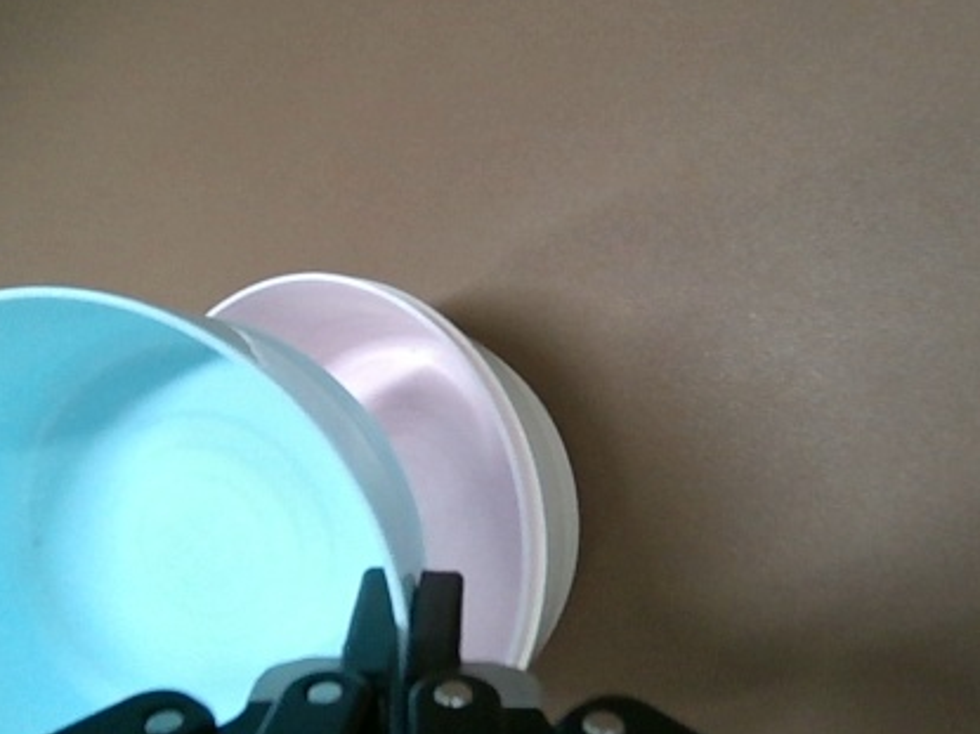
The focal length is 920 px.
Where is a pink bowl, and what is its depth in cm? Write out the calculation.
Position in the image: (426, 374)
Endpoints: (313, 274), (563, 606)
Apparent size = √((563 - 313)² + (606 - 274)²) = 416 px
Physical size ≈ 10.6 cm
Distance from the camera = focal length · physical size / apparent size = 920 · 10.6 / 416 = 23.4 cm
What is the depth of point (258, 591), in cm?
18.8
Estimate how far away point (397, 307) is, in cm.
23.7
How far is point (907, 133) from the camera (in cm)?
20.9
